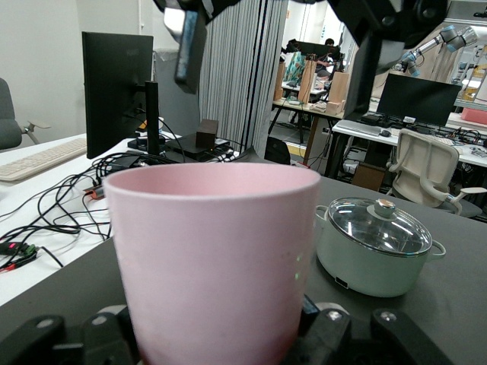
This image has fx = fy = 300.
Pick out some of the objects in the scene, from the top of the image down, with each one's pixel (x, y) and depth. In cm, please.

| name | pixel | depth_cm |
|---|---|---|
| gray curtain | [240, 61] | 231.6 |
| black computer monitor | [117, 68] | 82.9 |
| black computer monitor | [428, 102] | 227.4 |
| white keyboard | [319, 106] | 264.4 |
| small brown box | [332, 108] | 251.6 |
| gray office chair | [11, 131] | 167.4 |
| white keyboard | [395, 131] | 226.6 |
| small brown box | [206, 132] | 123.4 |
| beige office chair | [424, 167] | 176.9 |
| white keyboard | [23, 168] | 95.7 |

